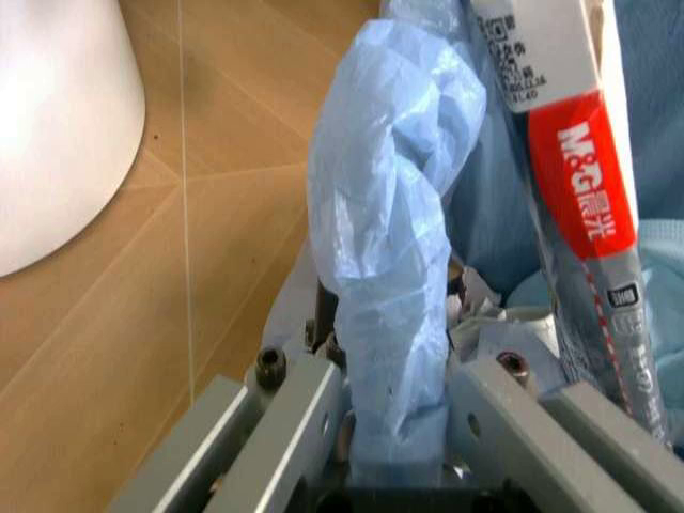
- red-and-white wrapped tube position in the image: (581, 182)
